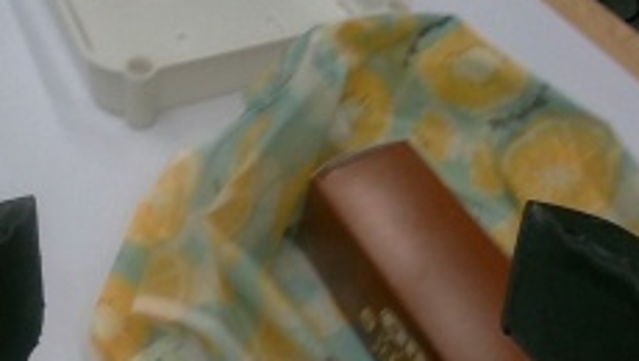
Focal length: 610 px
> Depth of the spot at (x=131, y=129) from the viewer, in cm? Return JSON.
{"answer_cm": 31.4}
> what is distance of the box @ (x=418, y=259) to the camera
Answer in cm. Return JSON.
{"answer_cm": 23.4}
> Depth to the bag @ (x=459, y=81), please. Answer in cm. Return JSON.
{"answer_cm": 29.5}
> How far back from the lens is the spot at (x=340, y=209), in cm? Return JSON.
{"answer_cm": 24.3}
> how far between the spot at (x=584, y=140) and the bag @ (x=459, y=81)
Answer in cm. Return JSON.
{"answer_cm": 5.8}
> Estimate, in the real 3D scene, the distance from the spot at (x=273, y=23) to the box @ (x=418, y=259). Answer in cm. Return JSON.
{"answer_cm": 21.8}
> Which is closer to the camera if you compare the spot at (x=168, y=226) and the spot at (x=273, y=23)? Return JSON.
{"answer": "spot at (x=168, y=226)"}
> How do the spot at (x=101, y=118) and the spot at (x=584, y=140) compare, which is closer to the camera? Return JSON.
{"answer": "spot at (x=584, y=140)"}
